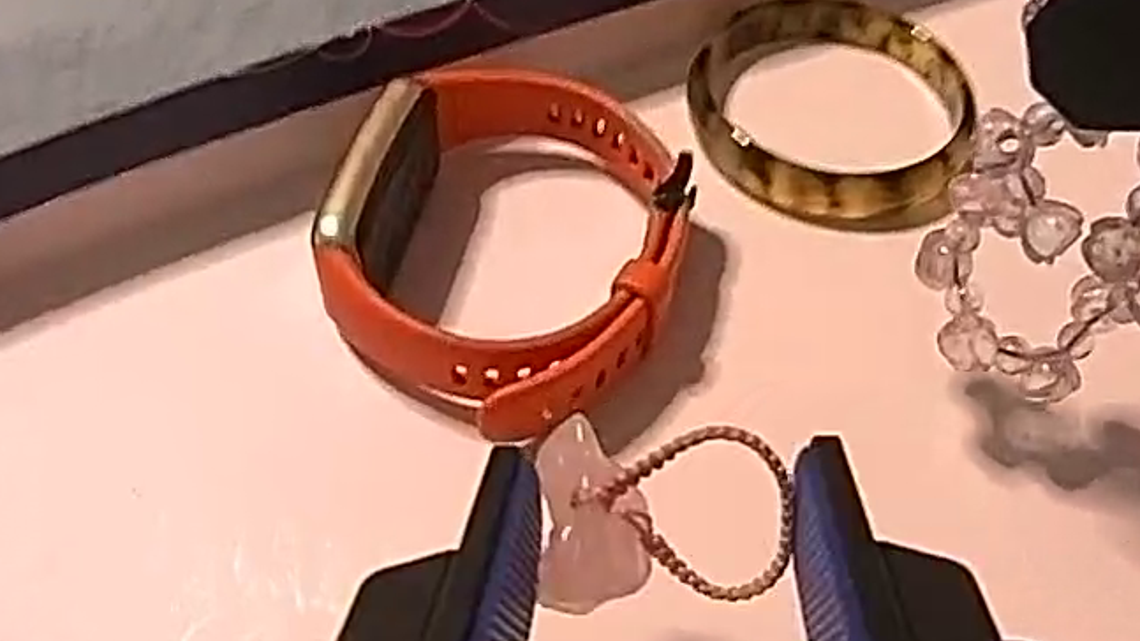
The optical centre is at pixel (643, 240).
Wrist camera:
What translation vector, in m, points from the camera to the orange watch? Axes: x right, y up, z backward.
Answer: (-0.022, -0.030, -0.163)
